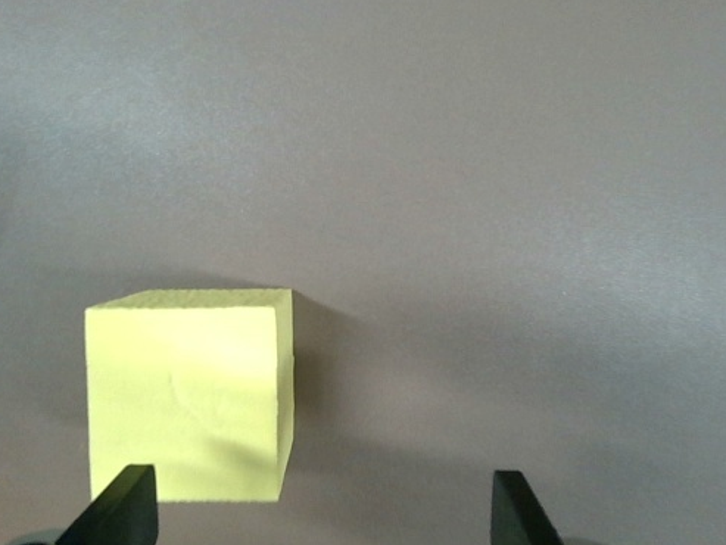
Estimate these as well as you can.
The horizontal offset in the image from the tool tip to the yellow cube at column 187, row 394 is 4 cm to the left.
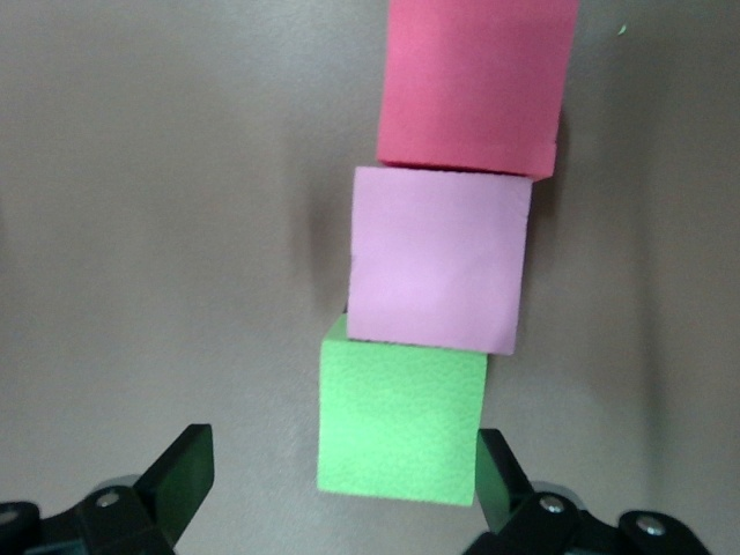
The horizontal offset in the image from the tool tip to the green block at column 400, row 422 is 2 cm to the right.
